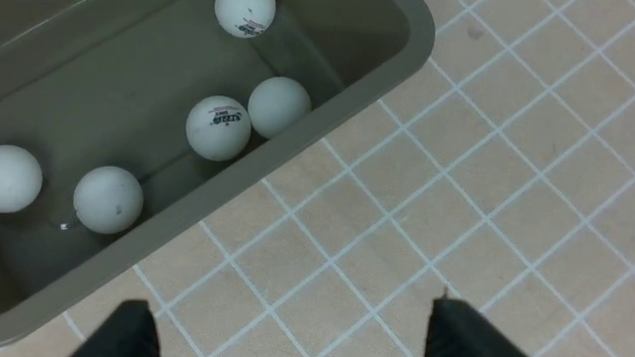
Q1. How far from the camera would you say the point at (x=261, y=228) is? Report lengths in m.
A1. 0.475 m

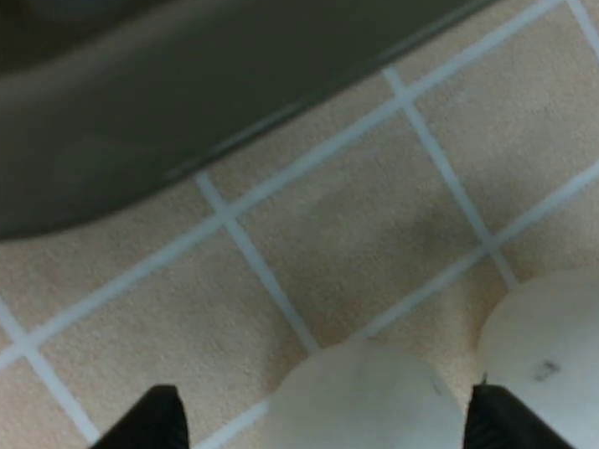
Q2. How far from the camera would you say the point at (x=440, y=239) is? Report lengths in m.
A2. 0.171 m

